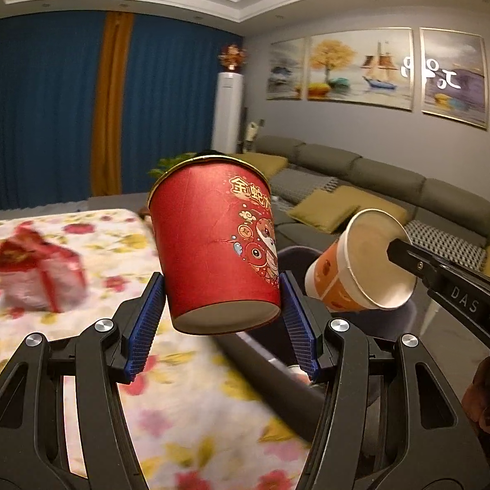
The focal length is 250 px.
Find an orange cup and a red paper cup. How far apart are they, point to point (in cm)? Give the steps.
Orange cup: pixel (361, 266), depth: about 16.5 cm
Red paper cup: pixel (220, 242), depth: about 10.4 cm
Difference in the image plane: about 10.8 cm
Depth difference = 16.5 - 10.4 = 6.1 cm
Distance = sqrt(difference in the image plane^2 + depth difference^2) = sqrt(10.8^2 + 6.1^2) = 12.4 cm
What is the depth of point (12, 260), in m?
0.24
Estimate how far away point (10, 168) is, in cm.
210.0
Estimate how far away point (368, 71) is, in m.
1.72
